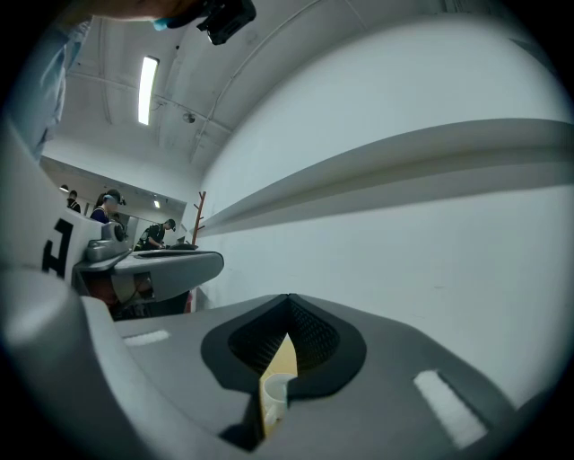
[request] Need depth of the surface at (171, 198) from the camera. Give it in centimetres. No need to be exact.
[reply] Roughly 229 cm from the viewpoint.
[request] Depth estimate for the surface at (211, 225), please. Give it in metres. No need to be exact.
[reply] It's about 1.56 m away.
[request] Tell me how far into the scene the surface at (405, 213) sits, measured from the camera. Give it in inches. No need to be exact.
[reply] The depth is 14 in.
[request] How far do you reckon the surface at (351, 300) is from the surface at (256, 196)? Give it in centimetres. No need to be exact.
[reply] ~68 cm
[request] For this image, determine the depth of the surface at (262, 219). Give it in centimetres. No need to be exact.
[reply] Approximately 85 cm.
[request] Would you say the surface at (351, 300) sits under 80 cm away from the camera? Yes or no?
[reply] yes
